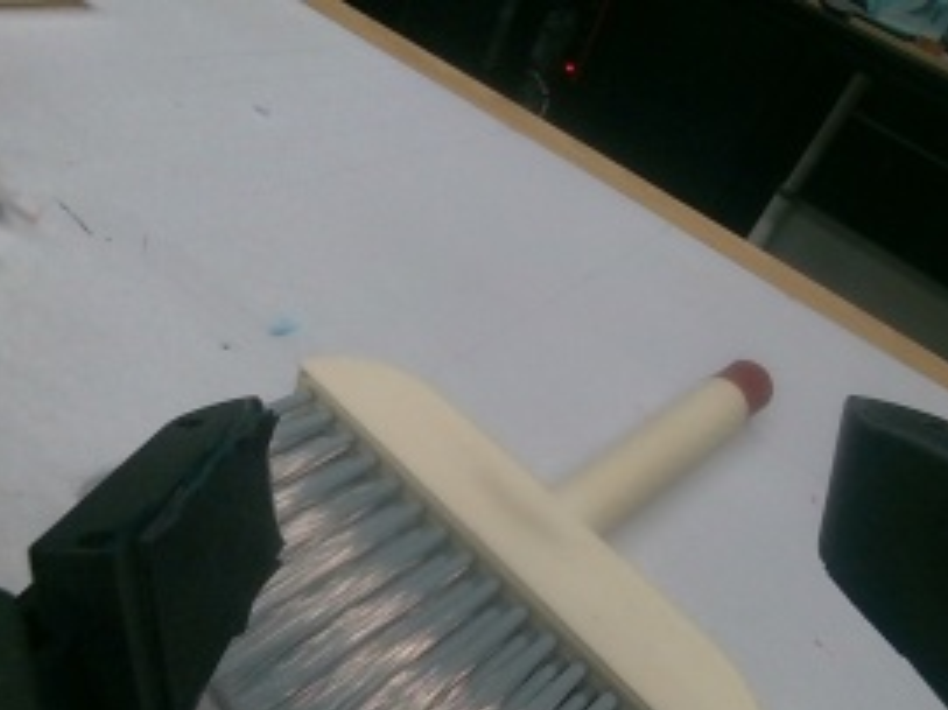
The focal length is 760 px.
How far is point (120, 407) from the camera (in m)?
0.213
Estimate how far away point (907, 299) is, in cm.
155.2
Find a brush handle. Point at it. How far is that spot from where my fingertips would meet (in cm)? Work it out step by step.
Where the fingertips would meet: pixel (548, 463), depth ≈ 11.2 cm
Brush handle: pixel (634, 466), depth ≈ 26.1 cm
Forward = object depth − fingertip depth = 26.1 − 11.2 = 14.9 cm
Right of the fingertips ≈ 4.1 cm
Down from the fingertips ≈ 1.0 cm
Straight-line distance = √(forward² + right² + down²) = √(14.9² + 4.1² + 1.0²) = 15.5 cm
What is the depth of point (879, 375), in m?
0.394
